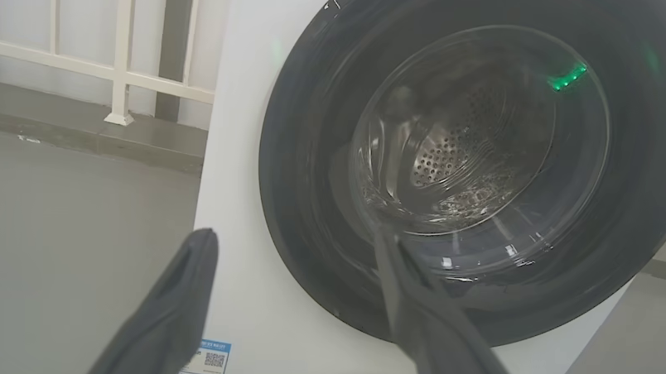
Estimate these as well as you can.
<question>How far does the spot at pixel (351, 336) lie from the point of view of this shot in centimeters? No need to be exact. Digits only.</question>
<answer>57</answer>
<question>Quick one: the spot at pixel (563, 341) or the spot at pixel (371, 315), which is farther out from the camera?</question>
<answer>spot at pixel (563, 341)</answer>
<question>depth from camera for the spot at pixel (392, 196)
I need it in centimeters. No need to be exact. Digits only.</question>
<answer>53</answer>
